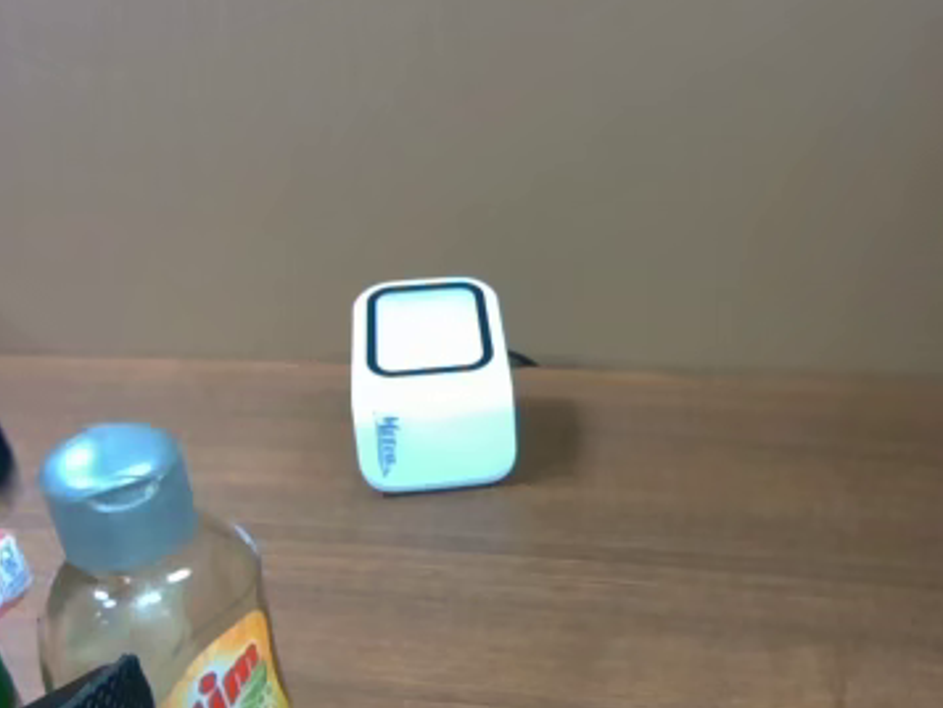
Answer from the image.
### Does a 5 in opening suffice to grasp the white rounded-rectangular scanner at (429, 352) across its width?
yes

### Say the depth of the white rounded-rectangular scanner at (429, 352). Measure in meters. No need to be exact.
0.50

